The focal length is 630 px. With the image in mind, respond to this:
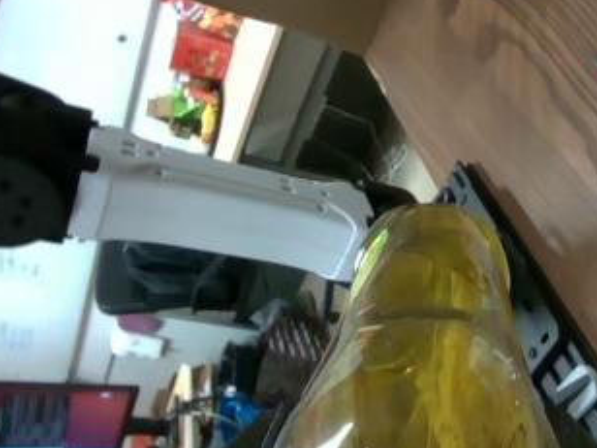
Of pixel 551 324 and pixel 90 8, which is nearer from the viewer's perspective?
pixel 551 324

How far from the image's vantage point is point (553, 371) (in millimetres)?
455

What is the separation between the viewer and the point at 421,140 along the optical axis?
2.479 ft

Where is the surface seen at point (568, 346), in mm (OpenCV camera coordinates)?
(203, 93, 447)

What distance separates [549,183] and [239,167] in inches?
10.45

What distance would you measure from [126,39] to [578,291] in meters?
2.53

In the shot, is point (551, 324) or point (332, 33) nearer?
point (551, 324)

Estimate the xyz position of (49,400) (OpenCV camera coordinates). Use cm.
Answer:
(-58.8, 42.6, 166.1)

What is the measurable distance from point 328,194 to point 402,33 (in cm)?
48.9

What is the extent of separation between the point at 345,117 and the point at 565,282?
8.262 feet

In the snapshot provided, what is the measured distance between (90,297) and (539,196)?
3463 mm

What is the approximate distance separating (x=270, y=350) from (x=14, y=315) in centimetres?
150.6

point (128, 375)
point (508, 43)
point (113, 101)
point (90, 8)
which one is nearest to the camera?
point (508, 43)

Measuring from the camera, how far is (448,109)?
0.70 meters

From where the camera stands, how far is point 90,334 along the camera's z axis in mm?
3963

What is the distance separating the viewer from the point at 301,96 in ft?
9.35

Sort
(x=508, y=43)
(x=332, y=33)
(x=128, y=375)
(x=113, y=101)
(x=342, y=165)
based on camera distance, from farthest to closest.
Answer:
(x=128, y=375)
(x=342, y=165)
(x=113, y=101)
(x=332, y=33)
(x=508, y=43)

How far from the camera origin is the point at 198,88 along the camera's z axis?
2673mm

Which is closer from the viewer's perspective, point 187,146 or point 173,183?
point 173,183

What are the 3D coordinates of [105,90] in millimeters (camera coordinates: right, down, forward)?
(-780, -559, 2793)

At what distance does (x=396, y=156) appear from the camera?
2.74 m

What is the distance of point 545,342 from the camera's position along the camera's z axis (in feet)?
1.53

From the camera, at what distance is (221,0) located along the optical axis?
3.019 feet
